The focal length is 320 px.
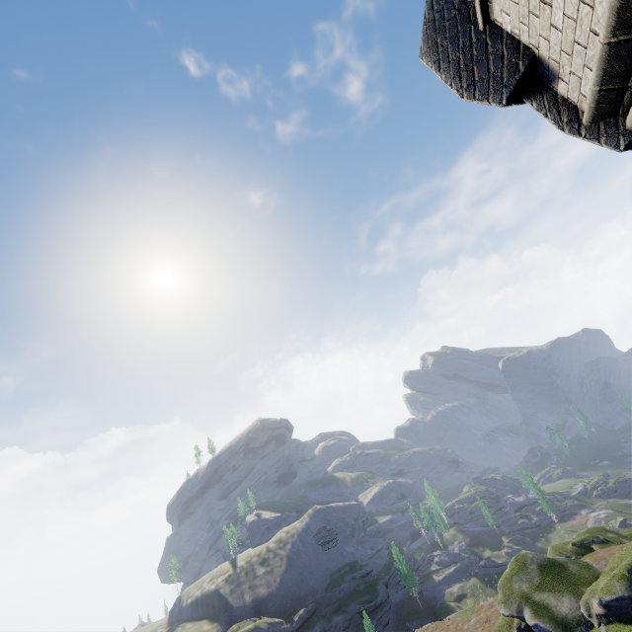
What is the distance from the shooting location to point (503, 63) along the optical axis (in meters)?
3.70

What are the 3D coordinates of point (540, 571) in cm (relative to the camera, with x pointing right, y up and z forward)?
(2126, -2416, 2991)

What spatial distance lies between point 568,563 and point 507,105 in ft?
139

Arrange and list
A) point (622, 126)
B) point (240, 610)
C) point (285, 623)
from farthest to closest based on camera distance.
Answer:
point (240, 610) > point (285, 623) > point (622, 126)

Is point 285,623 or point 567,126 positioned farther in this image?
point 285,623

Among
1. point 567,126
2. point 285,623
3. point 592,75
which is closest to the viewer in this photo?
point 592,75

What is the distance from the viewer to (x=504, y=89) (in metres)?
3.78

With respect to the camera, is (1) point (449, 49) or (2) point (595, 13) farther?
(1) point (449, 49)

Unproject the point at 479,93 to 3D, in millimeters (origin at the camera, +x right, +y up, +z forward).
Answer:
(2103, 2866, 4066)

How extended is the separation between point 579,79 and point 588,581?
41.4 meters

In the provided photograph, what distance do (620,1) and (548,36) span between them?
3.35 feet

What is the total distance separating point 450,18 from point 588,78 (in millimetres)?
2144

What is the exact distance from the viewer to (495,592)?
77.7 meters

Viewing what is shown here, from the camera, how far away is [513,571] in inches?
1222

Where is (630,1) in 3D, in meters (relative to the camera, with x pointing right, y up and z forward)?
(2.16, 2.16, 2.17)

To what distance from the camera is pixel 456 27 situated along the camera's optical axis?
160 inches

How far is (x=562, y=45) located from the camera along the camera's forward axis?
2.99m

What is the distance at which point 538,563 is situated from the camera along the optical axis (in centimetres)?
3058

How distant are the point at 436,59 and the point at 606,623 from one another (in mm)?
39126

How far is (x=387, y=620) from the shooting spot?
3108 inches

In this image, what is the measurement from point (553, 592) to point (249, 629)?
70.2 m

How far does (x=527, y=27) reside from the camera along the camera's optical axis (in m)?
3.22

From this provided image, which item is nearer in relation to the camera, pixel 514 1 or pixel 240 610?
pixel 514 1
